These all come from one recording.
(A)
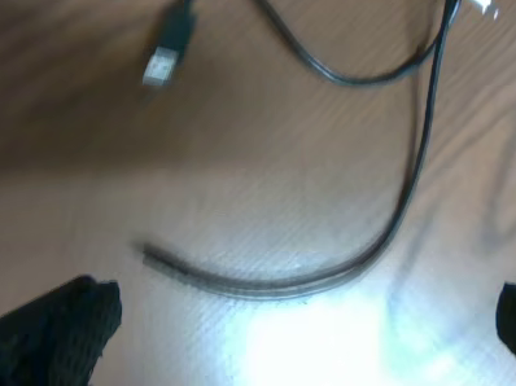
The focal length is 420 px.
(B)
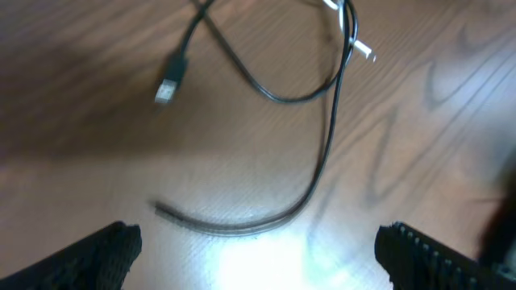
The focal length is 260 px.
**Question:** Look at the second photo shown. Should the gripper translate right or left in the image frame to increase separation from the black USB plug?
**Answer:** right

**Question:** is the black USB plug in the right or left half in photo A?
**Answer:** left

